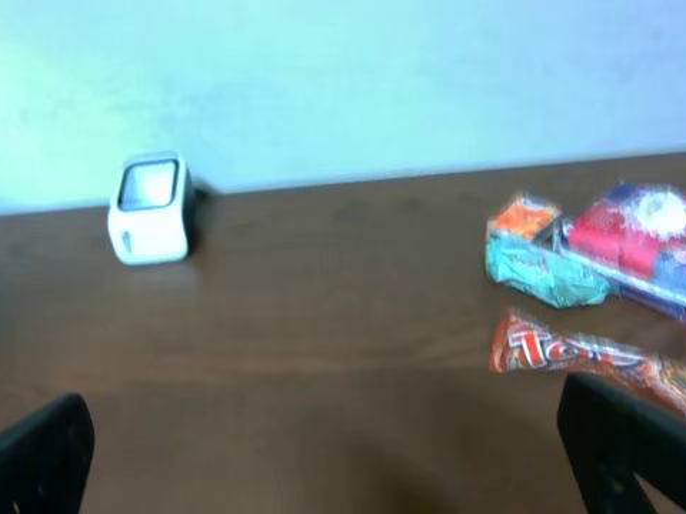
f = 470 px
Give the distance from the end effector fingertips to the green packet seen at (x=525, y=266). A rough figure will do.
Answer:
41 cm
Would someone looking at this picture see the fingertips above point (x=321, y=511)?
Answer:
yes
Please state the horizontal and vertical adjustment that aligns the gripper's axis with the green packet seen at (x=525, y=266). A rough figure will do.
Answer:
20 cm right; 12 cm down
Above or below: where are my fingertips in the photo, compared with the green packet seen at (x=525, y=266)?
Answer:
below
